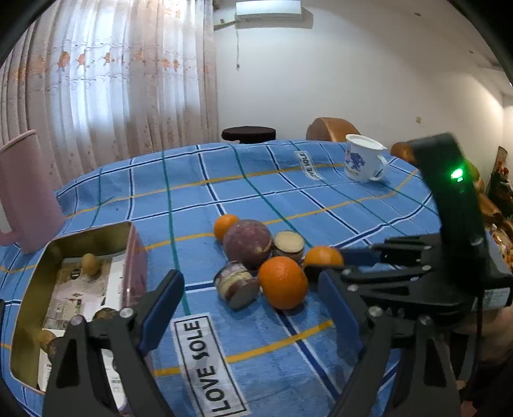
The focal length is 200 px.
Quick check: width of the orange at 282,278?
about 3.7 cm
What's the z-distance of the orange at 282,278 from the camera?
about 14.8 cm
